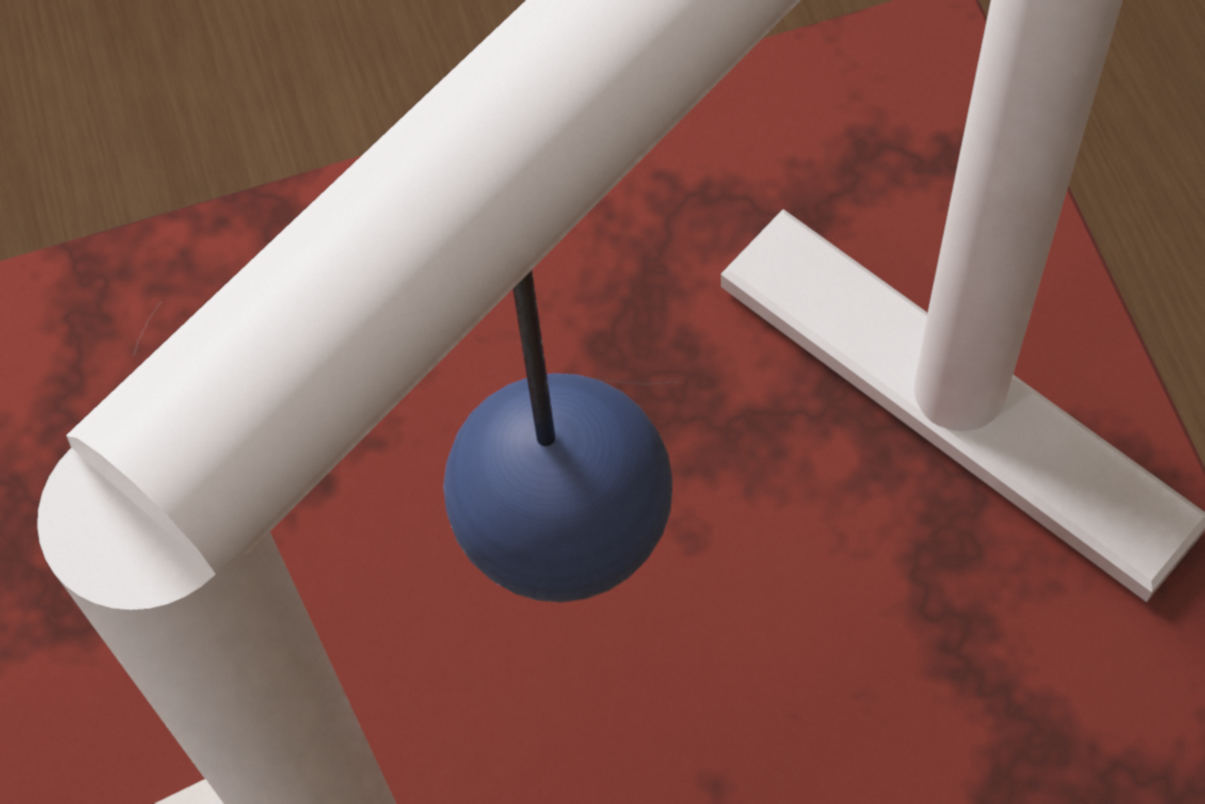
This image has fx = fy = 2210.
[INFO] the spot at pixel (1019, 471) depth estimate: 64 cm
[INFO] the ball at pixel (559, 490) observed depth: 39 cm
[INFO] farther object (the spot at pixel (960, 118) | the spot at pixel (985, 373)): The spot at pixel (960, 118)
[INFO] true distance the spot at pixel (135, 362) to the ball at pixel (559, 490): 33 cm
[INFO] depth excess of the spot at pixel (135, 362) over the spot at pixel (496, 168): 39 cm
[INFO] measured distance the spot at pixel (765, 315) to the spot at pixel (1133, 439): 12 cm
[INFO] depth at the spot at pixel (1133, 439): 66 cm
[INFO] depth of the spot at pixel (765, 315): 68 cm
